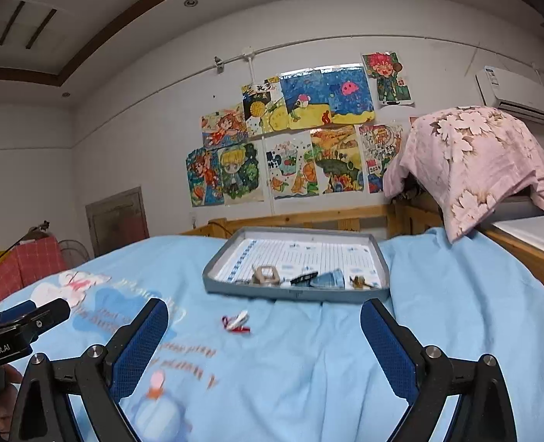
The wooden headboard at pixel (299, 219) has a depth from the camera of 127.1 centimetres.
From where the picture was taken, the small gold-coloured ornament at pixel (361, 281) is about 39.6 centimetres away.
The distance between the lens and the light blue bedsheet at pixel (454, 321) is 20.0 centimetres.
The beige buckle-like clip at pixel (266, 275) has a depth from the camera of 43.0 centimetres.
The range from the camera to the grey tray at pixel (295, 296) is 38.4 centimetres.
